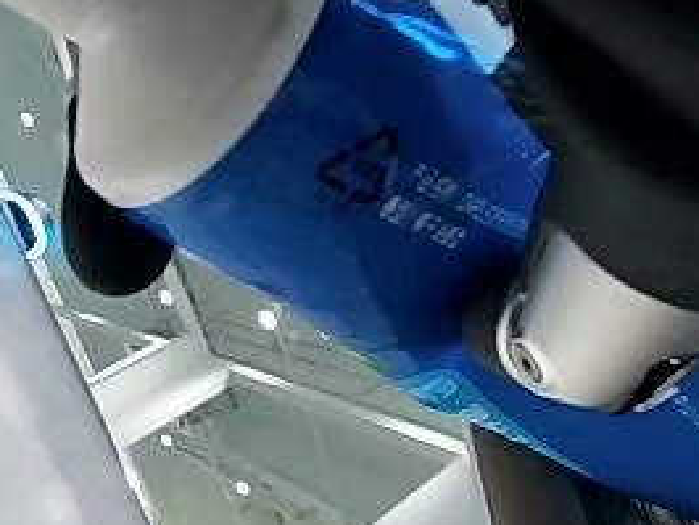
Q1. If you measured from the camera, would pixel (x=639, y=457) or pixel (x=576, y=328) be closer?
A1. pixel (x=576, y=328)

Q2. If you measured from the camera, would pixel (x=199, y=215) or pixel (x=114, y=412) be closer?
A2. pixel (x=199, y=215)

Q3. If you measured from the camera, would pixel (x=14, y=312) or pixel (x=505, y=130) be closer?
A3. pixel (x=505, y=130)

Q4. Give the depth of pixel (x=425, y=154) relative to the camera. I need it in millimeters.
A4. ~94 millimetres

Q5. Distance, pixel (x=576, y=328) to pixel (x=425, y=154) in millimeters?
A5. ~26 millimetres

